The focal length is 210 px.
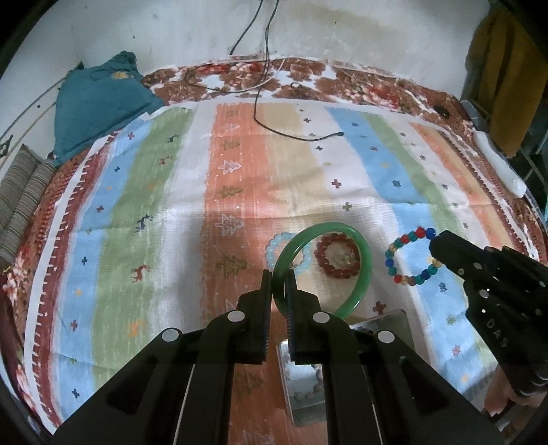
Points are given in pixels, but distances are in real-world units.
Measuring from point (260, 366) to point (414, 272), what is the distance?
262 mm

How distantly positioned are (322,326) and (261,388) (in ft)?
0.606

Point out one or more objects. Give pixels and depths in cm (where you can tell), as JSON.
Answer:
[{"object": "dark red bead bracelet", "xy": [337, 257]}, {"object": "silvery open box", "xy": [308, 387], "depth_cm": 18.7}, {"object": "green jade bangle", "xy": [364, 270]}]

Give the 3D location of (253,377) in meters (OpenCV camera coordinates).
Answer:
(-0.026, 0.168, 0.189)

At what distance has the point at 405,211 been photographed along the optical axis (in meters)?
0.337

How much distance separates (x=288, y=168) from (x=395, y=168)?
24.9 cm

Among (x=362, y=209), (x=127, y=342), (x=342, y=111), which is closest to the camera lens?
(x=127, y=342)

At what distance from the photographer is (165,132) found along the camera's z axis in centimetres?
42.6

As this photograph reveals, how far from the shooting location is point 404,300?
252mm

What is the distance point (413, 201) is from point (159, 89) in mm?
847

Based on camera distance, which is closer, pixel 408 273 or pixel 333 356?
pixel 333 356

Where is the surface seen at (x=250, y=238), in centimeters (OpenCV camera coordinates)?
(-3.9, 1.7, 29.6)

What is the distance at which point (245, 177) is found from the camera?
35.9 cm

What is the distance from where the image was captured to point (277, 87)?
600 mm

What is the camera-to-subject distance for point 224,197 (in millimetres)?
329

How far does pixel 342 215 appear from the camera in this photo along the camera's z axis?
0.329 m

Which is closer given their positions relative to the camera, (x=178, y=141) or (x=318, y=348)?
(x=318, y=348)

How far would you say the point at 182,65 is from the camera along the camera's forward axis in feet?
2.087
